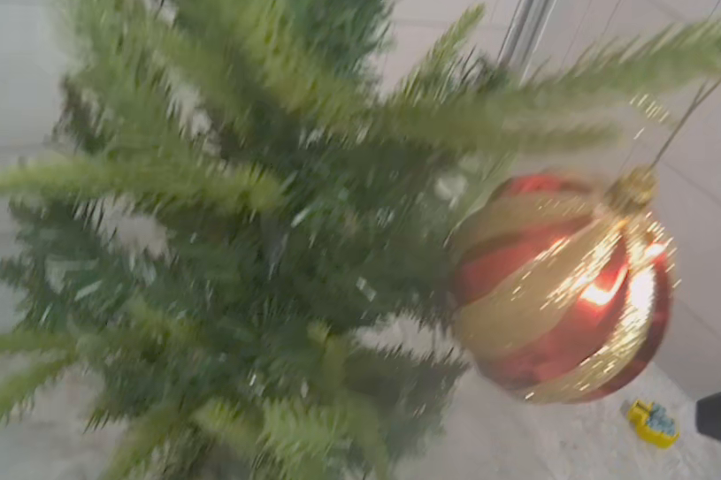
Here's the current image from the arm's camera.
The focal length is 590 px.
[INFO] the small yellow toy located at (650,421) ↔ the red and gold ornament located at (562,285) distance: 20 inches
